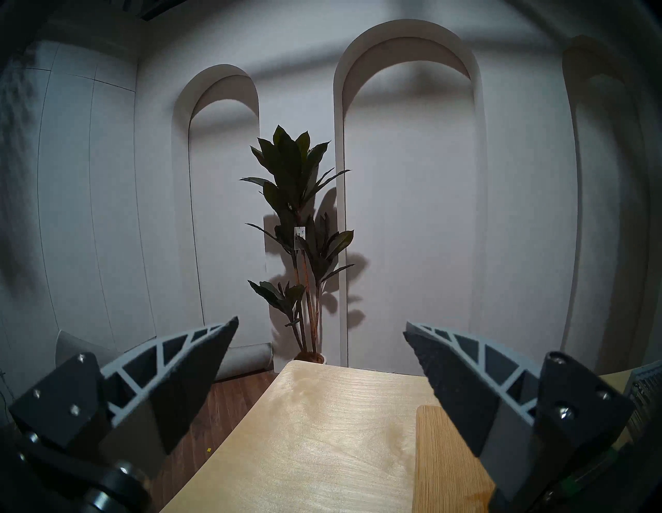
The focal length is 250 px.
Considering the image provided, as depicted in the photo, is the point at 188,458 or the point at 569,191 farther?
the point at 569,191

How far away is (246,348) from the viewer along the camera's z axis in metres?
1.73

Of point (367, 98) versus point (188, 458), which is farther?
point (367, 98)

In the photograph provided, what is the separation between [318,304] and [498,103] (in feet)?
4.86

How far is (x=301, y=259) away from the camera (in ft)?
4.93

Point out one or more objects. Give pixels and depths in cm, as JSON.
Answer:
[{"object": "board", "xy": [443, 465], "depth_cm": 27.9}]

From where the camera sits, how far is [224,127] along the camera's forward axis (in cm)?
181.0

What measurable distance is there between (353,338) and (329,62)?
176.2 cm

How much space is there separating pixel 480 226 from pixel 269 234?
1.22 m

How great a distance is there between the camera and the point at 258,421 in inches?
15.81

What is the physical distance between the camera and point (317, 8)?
1.30 m

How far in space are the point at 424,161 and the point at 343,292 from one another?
3.109 feet

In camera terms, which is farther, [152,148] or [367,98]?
[152,148]

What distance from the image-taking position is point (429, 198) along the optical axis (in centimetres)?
147.5

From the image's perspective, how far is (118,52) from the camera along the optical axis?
59.21 inches

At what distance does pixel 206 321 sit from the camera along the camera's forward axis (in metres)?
2.16

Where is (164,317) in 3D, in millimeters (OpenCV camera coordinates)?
(-1388, 544, 2045)

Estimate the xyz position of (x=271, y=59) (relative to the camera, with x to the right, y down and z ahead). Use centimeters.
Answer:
(-33.8, -122.3, 143.4)
